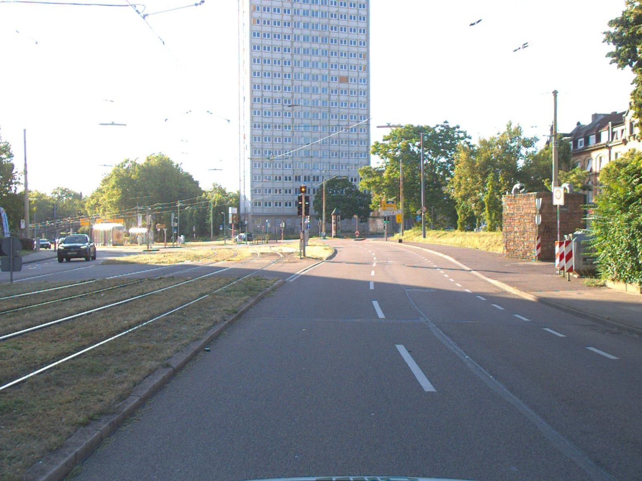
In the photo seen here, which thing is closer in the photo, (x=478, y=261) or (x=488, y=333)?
(x=488, y=333)

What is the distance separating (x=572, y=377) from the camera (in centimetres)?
748

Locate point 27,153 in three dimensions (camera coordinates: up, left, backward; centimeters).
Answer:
(834, 2953, -6580)

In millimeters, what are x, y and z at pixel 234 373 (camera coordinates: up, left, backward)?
(-1475, 1006, -7552)

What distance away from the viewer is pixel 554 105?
40.8 meters

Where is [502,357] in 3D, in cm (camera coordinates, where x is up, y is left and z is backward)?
(-150, -244, -867)

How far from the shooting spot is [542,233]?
34.9 m

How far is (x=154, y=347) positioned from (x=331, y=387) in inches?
107

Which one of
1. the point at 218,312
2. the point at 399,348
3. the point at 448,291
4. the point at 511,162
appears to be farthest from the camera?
the point at 511,162

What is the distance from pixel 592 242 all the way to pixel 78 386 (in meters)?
19.9

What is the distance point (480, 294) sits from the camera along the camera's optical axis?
1847 cm

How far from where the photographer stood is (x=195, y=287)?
1846 centimetres

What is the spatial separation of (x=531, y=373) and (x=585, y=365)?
3.44ft

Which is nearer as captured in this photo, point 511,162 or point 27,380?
point 27,380

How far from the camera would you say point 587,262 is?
72.6ft

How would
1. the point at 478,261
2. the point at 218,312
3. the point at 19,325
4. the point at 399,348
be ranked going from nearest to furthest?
the point at 399,348 → the point at 19,325 → the point at 218,312 → the point at 478,261

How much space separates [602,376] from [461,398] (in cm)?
228

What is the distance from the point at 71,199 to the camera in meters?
68.1

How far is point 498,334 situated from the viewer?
10867mm

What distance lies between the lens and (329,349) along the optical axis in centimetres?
922

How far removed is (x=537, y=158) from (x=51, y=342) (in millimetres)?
67610

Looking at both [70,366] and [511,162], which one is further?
[511,162]

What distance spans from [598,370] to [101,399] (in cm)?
581
